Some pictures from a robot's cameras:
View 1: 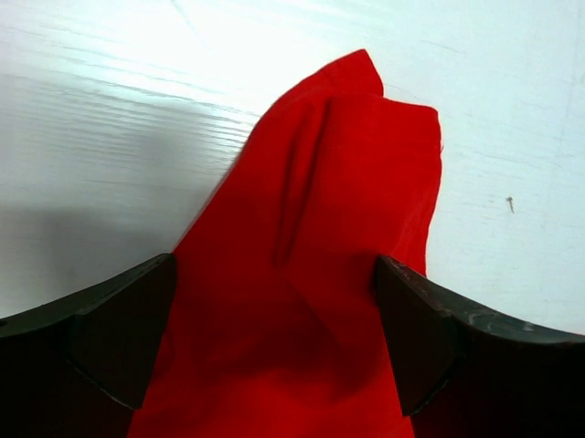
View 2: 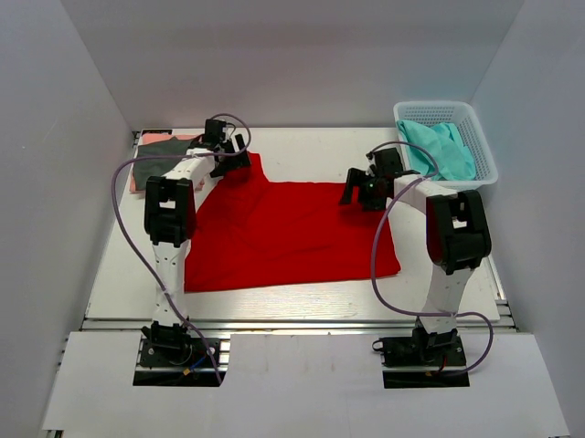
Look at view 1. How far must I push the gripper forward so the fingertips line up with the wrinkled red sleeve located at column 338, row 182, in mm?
Around 26 mm.
